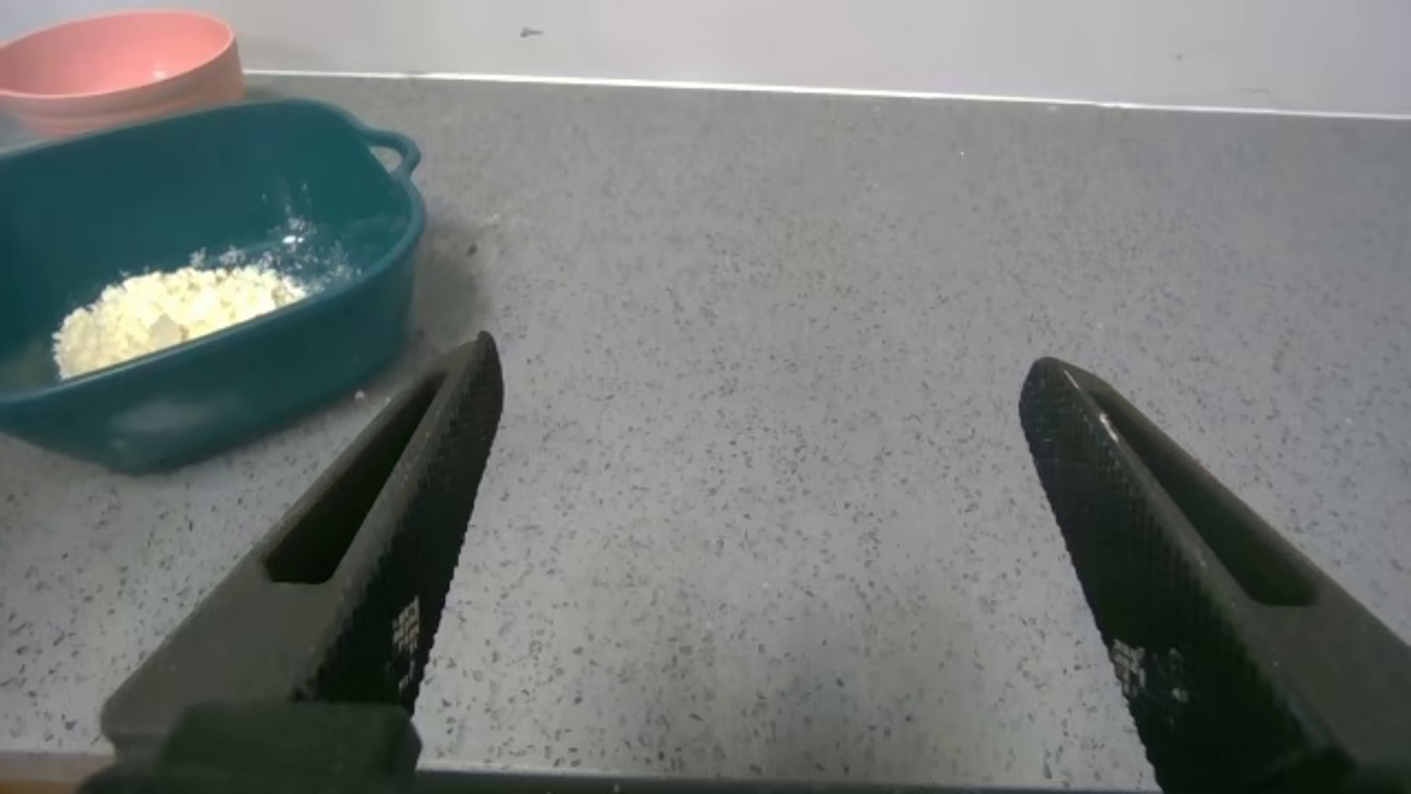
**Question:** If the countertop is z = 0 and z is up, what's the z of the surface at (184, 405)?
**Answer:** around 4.4 cm

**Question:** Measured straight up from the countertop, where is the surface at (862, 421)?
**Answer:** around 0.0 cm

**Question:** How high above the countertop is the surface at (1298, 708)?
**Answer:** around 19.4 cm

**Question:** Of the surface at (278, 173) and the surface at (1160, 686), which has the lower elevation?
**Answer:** the surface at (278, 173)

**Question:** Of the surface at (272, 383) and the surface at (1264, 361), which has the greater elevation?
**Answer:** the surface at (272, 383)

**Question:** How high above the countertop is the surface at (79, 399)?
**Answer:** around 6.5 cm

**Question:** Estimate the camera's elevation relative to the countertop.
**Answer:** around 25.6 cm

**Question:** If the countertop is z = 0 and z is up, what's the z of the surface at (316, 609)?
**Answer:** around 19.3 cm

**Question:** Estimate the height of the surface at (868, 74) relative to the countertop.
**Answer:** around 2.1 cm

